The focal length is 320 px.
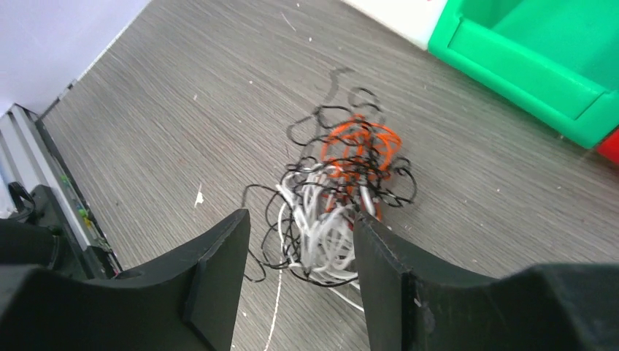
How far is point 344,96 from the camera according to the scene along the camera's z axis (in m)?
0.275

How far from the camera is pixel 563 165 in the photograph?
0.646 feet

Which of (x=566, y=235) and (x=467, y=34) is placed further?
(x=467, y=34)

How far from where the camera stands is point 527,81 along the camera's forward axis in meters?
0.186

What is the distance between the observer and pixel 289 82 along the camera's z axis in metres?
0.305

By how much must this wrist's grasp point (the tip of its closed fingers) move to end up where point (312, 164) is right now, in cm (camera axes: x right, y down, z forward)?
(0.9, -3.1, 11.3)

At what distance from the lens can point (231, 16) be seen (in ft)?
1.232

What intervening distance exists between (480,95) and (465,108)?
1.5 centimetres

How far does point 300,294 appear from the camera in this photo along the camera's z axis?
22.8cm

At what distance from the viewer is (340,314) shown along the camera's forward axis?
21.4cm

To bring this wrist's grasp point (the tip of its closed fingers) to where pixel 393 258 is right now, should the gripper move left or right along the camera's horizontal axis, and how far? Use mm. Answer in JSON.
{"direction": "right", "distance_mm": 27}

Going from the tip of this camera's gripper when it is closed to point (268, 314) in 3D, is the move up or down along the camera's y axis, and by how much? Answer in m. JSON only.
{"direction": "down", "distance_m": 0.081}

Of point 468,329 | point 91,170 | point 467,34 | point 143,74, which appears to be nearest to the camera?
point 468,329

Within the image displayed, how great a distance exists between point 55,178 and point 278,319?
0.345m

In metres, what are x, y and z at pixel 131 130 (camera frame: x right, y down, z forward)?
(-0.204, -0.057, 0.367)

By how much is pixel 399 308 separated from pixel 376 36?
10.50 inches

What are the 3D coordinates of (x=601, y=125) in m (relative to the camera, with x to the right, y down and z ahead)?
(0.155, -0.028, 0.164)

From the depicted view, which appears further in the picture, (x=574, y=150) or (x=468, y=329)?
(x=574, y=150)

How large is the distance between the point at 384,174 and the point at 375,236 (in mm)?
134

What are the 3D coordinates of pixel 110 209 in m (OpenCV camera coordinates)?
(-0.207, 0.032, 0.333)

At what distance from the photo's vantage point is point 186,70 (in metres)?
0.369

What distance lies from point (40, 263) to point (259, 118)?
0.833 feet

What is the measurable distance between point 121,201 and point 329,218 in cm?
24.7

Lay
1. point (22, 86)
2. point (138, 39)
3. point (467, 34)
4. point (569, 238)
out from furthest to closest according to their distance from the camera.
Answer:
point (22, 86) > point (138, 39) > point (467, 34) > point (569, 238)

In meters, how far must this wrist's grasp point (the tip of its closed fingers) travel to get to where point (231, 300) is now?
0.049

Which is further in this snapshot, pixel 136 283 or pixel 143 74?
pixel 143 74

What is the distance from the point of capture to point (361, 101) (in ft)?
0.878
